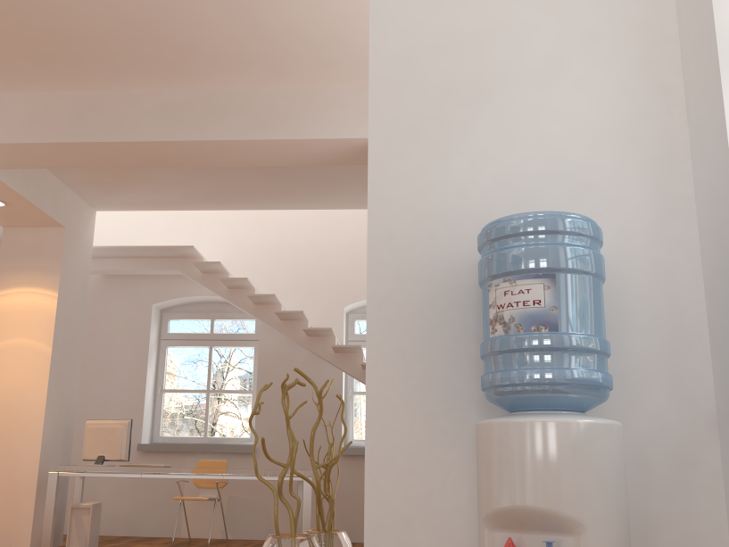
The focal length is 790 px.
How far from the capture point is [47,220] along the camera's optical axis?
7406 millimetres

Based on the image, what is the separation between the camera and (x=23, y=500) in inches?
275

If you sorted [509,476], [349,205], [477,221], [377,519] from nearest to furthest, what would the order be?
1. [509,476]
2. [377,519]
3. [477,221]
4. [349,205]

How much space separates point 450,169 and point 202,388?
9015mm

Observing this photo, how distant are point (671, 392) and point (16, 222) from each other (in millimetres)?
6578

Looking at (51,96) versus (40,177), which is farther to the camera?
(40,177)

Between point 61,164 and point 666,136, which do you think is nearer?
point 666,136

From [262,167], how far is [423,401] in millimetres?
4838

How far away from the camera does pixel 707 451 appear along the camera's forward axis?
99.9 inches

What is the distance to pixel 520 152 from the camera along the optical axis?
2.81m

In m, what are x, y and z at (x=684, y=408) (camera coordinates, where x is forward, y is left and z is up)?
(2.57, -1.02, -0.43)

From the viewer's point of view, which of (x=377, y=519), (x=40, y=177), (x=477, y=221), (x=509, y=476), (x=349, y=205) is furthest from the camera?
(x=349, y=205)

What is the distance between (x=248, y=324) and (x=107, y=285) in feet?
8.16

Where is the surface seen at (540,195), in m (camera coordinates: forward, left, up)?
(2.77, -0.61, 0.27)

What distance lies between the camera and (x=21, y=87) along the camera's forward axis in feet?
18.5

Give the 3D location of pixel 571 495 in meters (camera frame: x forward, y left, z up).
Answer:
(2.09, -0.54, -0.58)

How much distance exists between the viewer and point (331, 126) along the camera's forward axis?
5529mm

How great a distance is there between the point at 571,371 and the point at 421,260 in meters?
0.73

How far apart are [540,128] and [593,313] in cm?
84

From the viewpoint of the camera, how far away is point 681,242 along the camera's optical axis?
2705mm

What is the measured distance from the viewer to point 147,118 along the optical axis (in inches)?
221

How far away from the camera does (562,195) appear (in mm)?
2764

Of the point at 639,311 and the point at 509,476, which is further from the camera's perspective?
the point at 639,311
